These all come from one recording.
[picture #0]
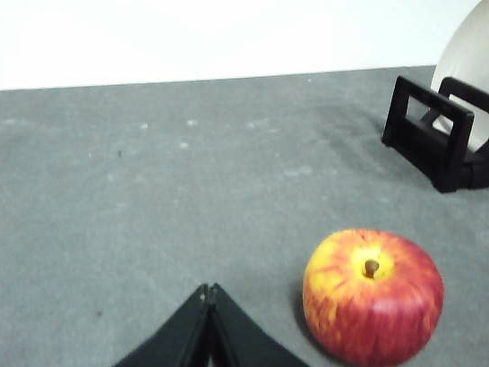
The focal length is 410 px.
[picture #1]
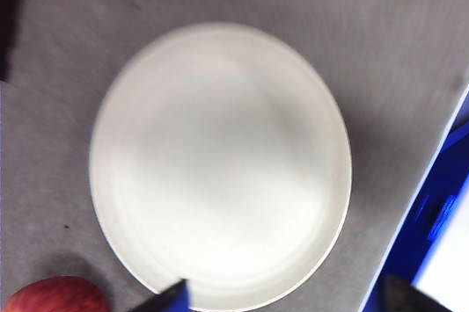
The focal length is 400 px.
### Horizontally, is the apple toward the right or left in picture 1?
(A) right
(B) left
(B) left

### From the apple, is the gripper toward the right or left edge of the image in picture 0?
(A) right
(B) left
(B) left

